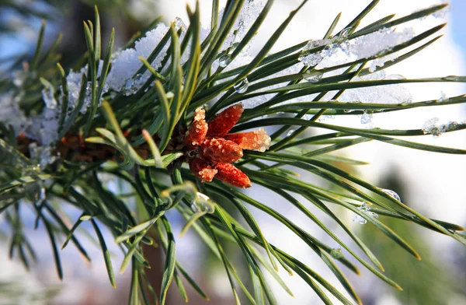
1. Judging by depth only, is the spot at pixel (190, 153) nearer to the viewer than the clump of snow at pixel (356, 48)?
No
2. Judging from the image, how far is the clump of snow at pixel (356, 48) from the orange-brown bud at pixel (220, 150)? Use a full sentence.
In the real scene, the clump of snow at pixel (356, 48) and the orange-brown bud at pixel (220, 150) are separated by 1.6 inches, point to point.
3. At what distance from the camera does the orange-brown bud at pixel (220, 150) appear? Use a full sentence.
The camera is separated from the orange-brown bud at pixel (220, 150) by 5.8 inches.
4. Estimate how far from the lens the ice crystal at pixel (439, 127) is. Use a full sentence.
The range from the camera to the ice crystal at pixel (439, 127) is 5.5 inches.
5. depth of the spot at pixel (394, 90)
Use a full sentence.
From the lens, the spot at pixel (394, 90) is about 5.8 inches away.
